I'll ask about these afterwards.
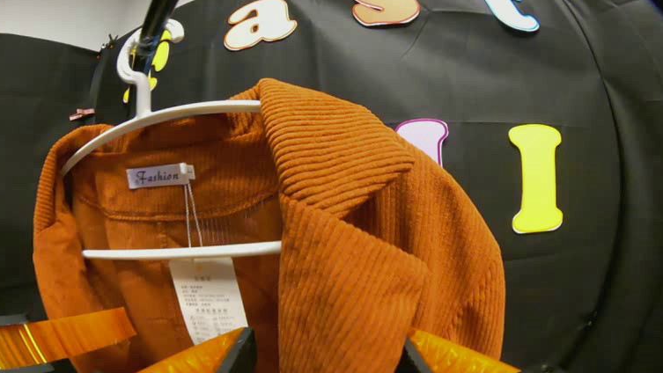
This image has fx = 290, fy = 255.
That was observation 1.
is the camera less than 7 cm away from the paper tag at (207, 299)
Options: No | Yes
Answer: No
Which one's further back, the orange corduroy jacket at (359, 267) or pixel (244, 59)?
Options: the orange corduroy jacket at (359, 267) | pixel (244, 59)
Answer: pixel (244, 59)
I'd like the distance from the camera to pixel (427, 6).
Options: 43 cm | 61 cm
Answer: 61 cm
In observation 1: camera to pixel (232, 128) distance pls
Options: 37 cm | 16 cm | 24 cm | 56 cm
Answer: 16 cm
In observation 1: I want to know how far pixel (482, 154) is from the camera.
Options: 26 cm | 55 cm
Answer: 55 cm
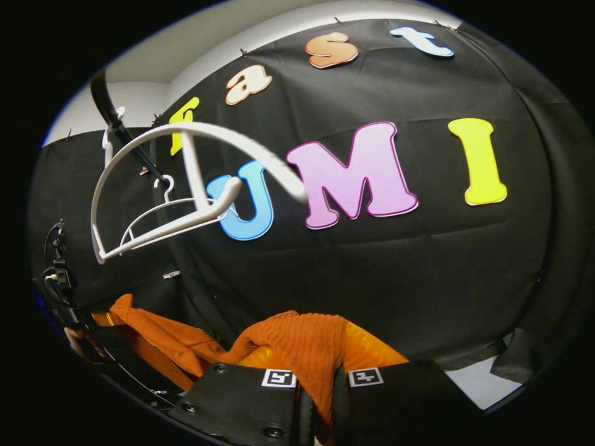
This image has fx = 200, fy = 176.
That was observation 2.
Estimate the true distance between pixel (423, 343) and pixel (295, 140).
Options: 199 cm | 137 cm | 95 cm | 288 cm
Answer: 95 cm
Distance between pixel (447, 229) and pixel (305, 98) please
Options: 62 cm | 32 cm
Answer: 62 cm
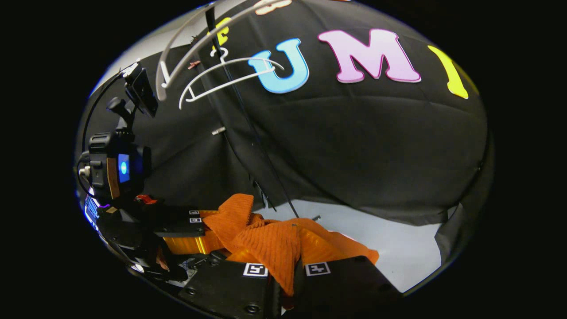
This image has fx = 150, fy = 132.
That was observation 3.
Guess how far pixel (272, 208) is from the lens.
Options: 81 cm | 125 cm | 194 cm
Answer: 125 cm
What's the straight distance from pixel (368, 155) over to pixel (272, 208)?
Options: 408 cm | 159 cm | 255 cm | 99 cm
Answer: 99 cm
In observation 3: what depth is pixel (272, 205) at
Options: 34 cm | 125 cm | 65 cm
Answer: 125 cm
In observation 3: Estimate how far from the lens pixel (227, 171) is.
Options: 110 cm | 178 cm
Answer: 110 cm
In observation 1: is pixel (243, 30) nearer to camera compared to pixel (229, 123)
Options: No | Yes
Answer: No
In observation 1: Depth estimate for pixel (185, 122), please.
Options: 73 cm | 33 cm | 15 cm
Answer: 15 cm
